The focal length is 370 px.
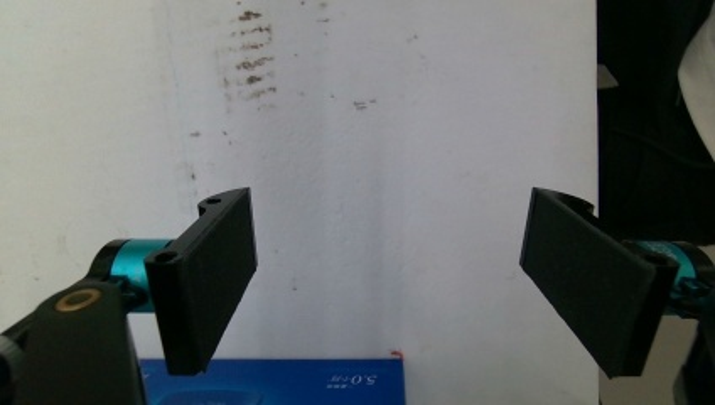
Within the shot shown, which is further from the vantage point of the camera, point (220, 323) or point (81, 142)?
point (81, 142)

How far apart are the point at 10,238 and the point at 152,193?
0.13 m

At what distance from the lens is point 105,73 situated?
277 mm

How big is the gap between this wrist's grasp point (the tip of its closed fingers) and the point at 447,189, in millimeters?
159

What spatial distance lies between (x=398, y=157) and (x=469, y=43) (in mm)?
92

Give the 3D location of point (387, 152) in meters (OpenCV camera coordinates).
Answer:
(0.021, -0.036, 0.263)

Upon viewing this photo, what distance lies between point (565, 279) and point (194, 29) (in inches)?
11.33

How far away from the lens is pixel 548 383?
0.881ft

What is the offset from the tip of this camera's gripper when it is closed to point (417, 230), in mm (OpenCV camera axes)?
(34, 13, 153)

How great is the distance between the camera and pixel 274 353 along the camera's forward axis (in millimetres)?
284

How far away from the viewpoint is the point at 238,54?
26.7 cm

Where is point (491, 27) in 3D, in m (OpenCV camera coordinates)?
(0.091, -0.119, 0.248)

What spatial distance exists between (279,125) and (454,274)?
0.551ft

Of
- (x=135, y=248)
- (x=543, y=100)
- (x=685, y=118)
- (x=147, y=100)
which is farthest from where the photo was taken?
(x=685, y=118)

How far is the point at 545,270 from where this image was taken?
3.74 inches

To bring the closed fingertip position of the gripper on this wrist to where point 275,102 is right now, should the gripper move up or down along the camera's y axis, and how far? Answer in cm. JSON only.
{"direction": "up", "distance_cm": 8.1}

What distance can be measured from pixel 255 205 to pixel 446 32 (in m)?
0.18

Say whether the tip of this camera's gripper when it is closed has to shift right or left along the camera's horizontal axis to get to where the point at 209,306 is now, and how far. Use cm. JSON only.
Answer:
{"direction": "left", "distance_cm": 4.1}

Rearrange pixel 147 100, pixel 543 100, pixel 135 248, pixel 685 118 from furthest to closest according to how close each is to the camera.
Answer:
pixel 685 118
pixel 147 100
pixel 543 100
pixel 135 248

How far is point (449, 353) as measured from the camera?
10.73 inches

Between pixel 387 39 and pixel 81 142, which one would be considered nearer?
pixel 387 39

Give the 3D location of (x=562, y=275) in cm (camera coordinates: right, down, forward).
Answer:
(5.0, 1.8, 8.8)

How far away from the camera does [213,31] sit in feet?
0.88

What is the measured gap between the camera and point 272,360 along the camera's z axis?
11.08 inches

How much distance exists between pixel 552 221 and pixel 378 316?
20.2 cm

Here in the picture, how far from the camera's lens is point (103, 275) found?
0.250 feet
